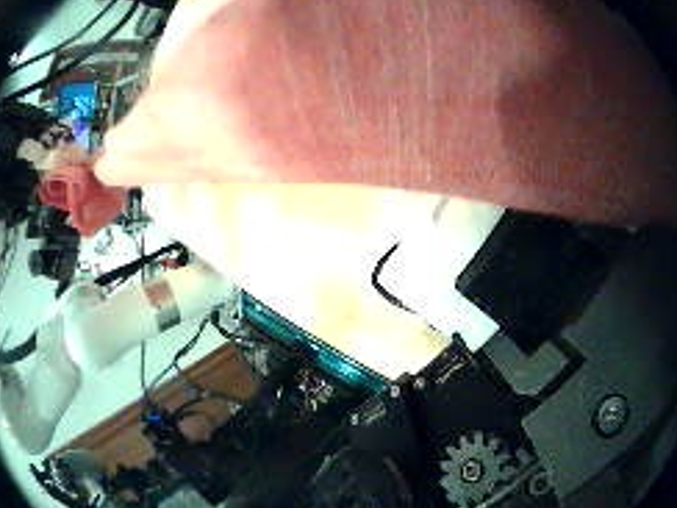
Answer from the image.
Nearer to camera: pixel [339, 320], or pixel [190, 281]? pixel [339, 320]
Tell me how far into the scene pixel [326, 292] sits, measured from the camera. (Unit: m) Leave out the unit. 0.222
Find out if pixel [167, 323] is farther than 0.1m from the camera yes
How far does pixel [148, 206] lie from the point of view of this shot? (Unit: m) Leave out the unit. 0.460
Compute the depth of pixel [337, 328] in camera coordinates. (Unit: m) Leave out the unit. 0.228
